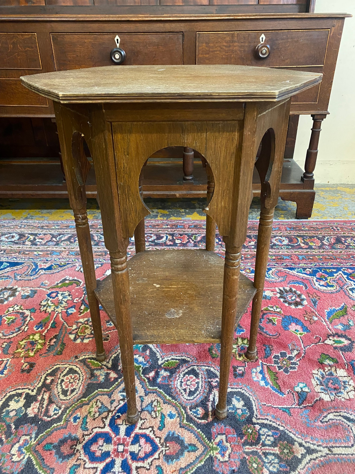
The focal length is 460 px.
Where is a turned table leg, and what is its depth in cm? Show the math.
Location: (228, 323)
Edges: (221, 418), (233, 246)
Size in pixels = sqrt((233 - 221)^2 + (418 - 246)^2) = 172 px
Physical size ≈ 38.8 cm
Distance from the camera = focal length * physical size / size in pixels = 460 * 38.8 / 172 = 103.8 cm
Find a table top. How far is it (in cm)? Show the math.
Location: (170, 83)
Edges: (23, 83), (321, 78)
Size in pixels = sqrt((321 - 23)^2 + (83 - 78)^2) = 298 px
Physical size ≈ 57.0 cm
Distance from the camera = focal length * physical size / size in pixels = 460 * 57.0 / 298 = 88.0 cm
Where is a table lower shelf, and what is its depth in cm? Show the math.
Location: (176, 297)
Edges: (96, 297), (254, 294)
Size in pixels = sqrt((254 - 96)^2 + (297 - 294)^2) = 158 px
Physical size ≈ 42.2 cm
Distance from the camera = focal length * physical size / size in pixels = 460 * 42.2 / 158 = 122.9 cm
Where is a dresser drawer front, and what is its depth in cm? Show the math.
Location: (277, 41)
Edges: (197, 48), (326, 47)
Size in pixels = sqrt((326 - 197)^2 + (48 - 47)^2) = 129 px
Physical size ≈ 48.6 cm
Distance from the camera = focal length * physical size / size in pixels = 460 * 48.6 / 129 = 173.3 cm
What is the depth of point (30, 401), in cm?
116.7
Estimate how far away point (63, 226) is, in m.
2.087
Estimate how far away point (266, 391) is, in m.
1.190
